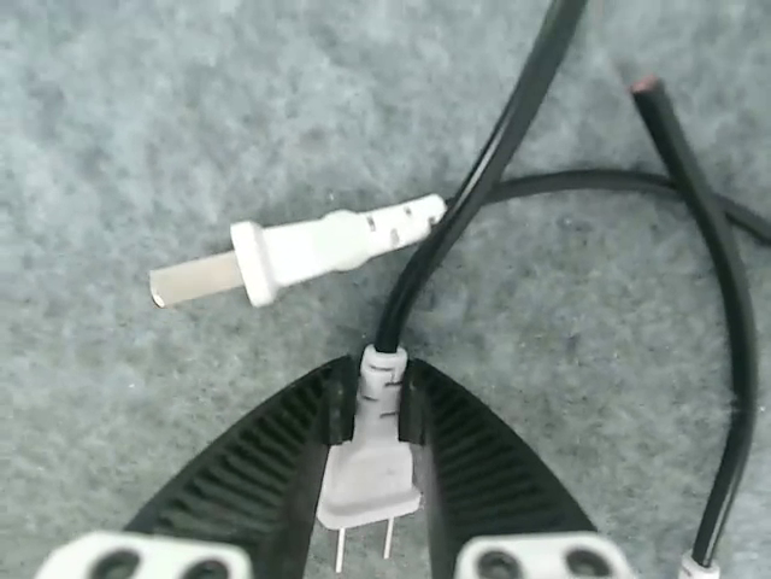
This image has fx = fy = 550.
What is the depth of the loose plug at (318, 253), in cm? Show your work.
True span ~ 4.9 cm
Edge pixels: (149, 278), (422, 239)
Span in the image = sqrt((422 - 149)**2 + (278 - 239)**2) = 276 px
Depth = focal length * true span / span in the image = 550 * 4.9 / 276 = 9.8 cm
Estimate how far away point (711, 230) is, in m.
0.11
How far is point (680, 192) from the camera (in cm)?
10.8
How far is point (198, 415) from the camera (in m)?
0.12
